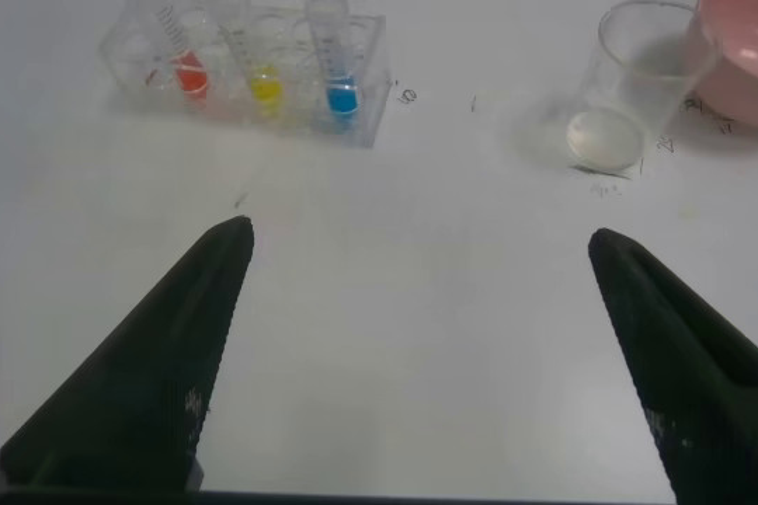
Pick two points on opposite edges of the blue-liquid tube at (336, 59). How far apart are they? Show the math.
Real size ≈ 2.6 cm
Edge pixels: (318, 62), (352, 57)
Size in the image = √((352 − 318)² + (62 − 57)²) = 34 px
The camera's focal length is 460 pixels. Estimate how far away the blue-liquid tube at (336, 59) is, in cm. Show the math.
Distance from the camera = focal length × real size ÷ size in the image = 460 × 2.6 ÷ 34 = 35.2 cm
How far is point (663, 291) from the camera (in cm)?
9.2
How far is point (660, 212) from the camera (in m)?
0.364
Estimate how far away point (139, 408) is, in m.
0.068
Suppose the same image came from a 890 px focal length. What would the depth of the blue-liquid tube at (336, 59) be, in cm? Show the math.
Distance from the camera = focal length × real size ÷ size in the image = 890 × 2.6 ÷ 34 = 68.1 cm
